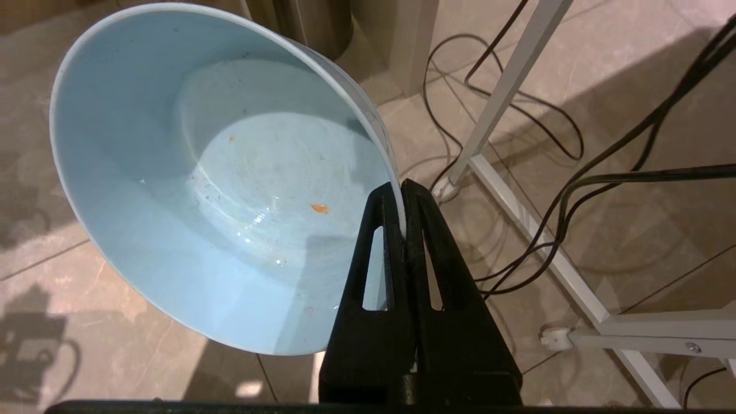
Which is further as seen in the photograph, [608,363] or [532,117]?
[532,117]

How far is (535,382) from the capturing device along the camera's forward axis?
2.164 feet

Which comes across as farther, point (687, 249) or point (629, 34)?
point (629, 34)

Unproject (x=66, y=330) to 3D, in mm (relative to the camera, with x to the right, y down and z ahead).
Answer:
(-574, 228, 683)

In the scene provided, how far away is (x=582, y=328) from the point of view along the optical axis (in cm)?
68.4

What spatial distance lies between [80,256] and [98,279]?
0.217 feet

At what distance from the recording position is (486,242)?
72.4 centimetres

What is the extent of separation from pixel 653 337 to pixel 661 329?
27 millimetres

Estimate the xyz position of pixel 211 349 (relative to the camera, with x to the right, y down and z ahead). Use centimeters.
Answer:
(-29.4, 25.5, 66.8)

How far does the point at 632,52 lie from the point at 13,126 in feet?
4.76

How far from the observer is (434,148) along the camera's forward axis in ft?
2.60

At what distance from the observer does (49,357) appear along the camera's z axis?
26.30 inches

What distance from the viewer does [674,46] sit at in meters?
0.88

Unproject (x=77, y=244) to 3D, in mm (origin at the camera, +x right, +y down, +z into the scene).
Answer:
(-598, 71, 737)

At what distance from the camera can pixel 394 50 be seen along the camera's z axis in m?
0.77

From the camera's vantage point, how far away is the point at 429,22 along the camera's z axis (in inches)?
25.30

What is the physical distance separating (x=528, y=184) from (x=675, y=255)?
31.7 cm

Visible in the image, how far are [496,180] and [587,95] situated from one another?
0.42m

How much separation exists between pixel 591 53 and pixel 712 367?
0.69 metres

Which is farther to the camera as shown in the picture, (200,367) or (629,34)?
(629,34)

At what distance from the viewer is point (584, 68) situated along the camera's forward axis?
0.85 meters
